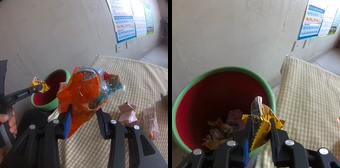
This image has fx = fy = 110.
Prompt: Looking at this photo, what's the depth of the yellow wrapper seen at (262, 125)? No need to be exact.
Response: 11 centimeters.

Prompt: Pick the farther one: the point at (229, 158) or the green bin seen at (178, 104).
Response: The green bin seen at (178, 104).

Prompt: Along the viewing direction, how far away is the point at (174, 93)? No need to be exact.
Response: 36 centimeters.

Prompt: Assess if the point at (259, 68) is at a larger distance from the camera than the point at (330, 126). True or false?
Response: True.

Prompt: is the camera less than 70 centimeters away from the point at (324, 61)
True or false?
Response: False.

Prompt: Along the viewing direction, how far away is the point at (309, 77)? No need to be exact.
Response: 36 centimeters.

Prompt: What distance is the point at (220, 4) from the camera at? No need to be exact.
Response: 28 centimeters.

